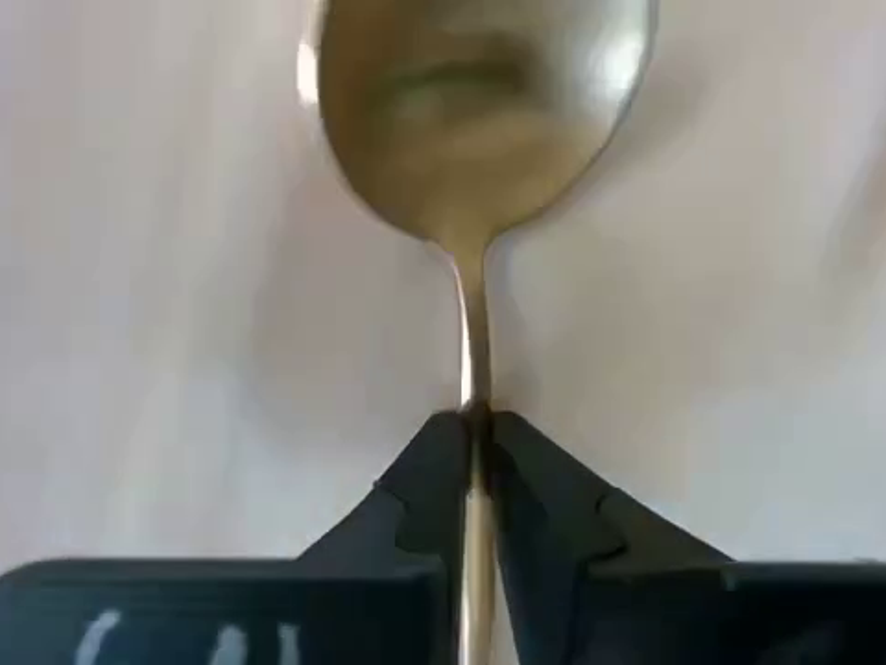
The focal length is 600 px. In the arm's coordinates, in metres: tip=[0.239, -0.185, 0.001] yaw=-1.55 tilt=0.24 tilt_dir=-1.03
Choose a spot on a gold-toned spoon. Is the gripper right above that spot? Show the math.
Gold-toned spoon: pixel (475, 111)
Where the gripper would land: (483, 442)
Offset right in the image: about -0.003 m
Offset up in the image: about 0.057 m
Image right, in the arm's axes = (cos(yaw), sin(yaw)) = (cos(-1.55), sin(-1.55)) = (0.021, -1.000)
Image up, in the arm's axes = (-sin(yaw), cos(yaw)) = (1.000, 0.021)
Move = offset right * image right + offset up * image up = -0.003 * (0.021, -1.000) + 0.057 * (1.000, 0.021) = (0.057, 0.004) m
Target = tip + move = (0.239, -0.185) + (0.057, 0.004) = (0.296, -0.181) m
Length of the move = sqrt(0.057^2 + 0.004^2) = 0.057 m
Lined up (within 0.02 m)? 0.057 >= 0.02, so no
